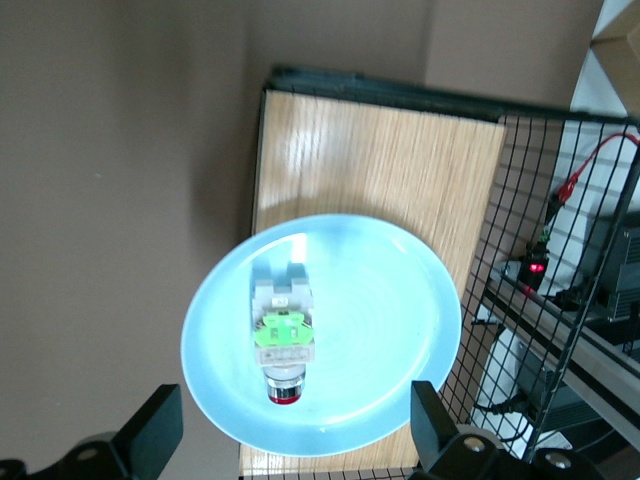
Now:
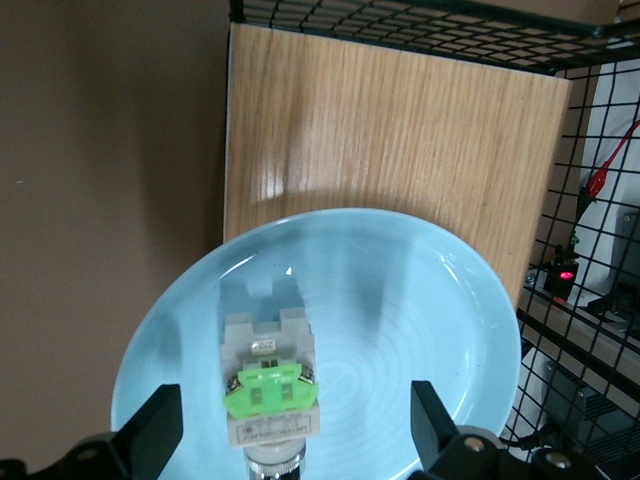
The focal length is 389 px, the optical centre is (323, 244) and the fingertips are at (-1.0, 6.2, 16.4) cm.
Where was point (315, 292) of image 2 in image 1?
[316, 268]
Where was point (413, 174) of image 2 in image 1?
[388, 190]
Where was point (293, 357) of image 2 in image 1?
[299, 310]
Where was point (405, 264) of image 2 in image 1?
[381, 253]
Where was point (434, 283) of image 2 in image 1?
[402, 267]
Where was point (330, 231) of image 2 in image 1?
[328, 228]
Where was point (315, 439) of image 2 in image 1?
[311, 365]
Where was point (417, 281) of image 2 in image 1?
[390, 265]
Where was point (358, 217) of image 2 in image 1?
[346, 220]
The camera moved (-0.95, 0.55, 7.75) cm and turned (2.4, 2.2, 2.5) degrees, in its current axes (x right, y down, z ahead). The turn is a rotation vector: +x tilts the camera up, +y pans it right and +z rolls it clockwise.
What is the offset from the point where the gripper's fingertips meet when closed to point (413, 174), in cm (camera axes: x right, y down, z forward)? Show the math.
In image 1: (388, 190)
Lens distortion: small
With the camera's turn undone = (388, 190) rotated by (-2.4, -2.2, -2.5) degrees = (370, 204)
Shift in x = 370 − 413 = -43 px
Pixels from centre = 370 − 323 = 47 px
Depth = (focal length × move right − pixels from centre × move ahead) / shift = (389 × (-0.95) − 47 × 7.75) / (-43) = (-369.55 − 364.25) / (-43) = -733.8 / (-43) = 17.1 cm
Right of the camera = (x − centre x) × depth / focal length = (413 − 323) × 17.1 / 389 = 4.0 cm
Down from the camera = (y − centre y) × depth / focal length = (174 − 244) × 17.1 / 389 = -3.1 cm
From the fingertips = (right, down, depth) − fingertips = (4.0, -3.1, 17.1) − (-1.0, 6.2, 16.4) = (5.0, -9.3, 0.7) cm
If I closed now, would that point be between the fingertips? no
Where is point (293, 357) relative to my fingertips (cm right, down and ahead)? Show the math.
In image 1: (299, 310)
Lens distortion: small
With the camera's turn undone = (299, 310) rotated by (-2.4, -2.2, -2.5) degrees = (287, 328)
Shift in y = 328 − 357 = -29 px
Pixels from centre = 328 − 244 = 84 px
Depth = (focal length × move down − pixels from centre × move ahead) / shift = (389 × 0.55 − 84 × 7.75) / (-29) = (213.95 − 651) / (-29) = -437.05 / (-29) = 15.1 cm
Right of the camera = (x − centre x) × depth / focal length = (293 − 323) × 15.1 / 389 = -1.2 cm
Down from the camera = (y − centre y) × depth / focal length = (357 − 244) × 15.1 / 389 = 4.4 cm
From the fingertips = (right, down, depth) − fingertips = (-1.2, 4.4, 15.1) − (-1.0, 6.2, 16.4) = (-0.2, -1.8, -1.3) cm
If I closed now, would that point be between the fingertips? no
